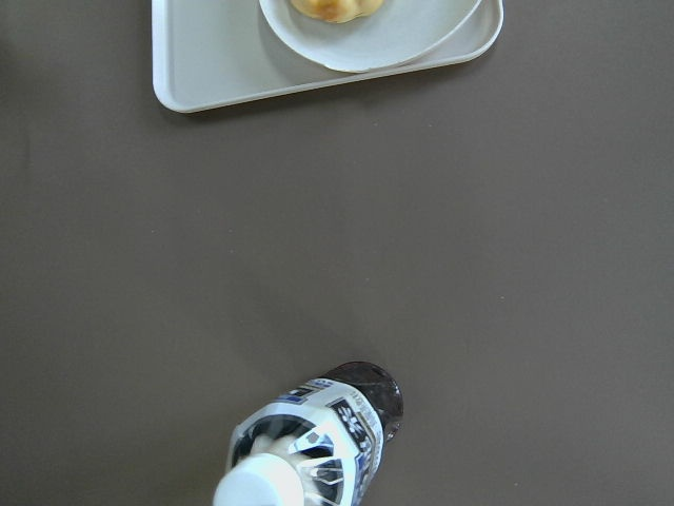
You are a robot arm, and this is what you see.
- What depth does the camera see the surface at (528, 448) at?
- The camera is 34.0 cm from the surface at (528, 448).
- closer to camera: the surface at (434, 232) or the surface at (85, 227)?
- That would be the surface at (434, 232).
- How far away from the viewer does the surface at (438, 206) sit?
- 37.6 cm, roughly.
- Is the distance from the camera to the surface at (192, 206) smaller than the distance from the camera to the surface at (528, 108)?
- No.
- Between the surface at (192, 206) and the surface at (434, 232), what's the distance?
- Best guess: 21.3 cm.
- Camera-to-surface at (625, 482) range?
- Estimated at 32.3 cm.
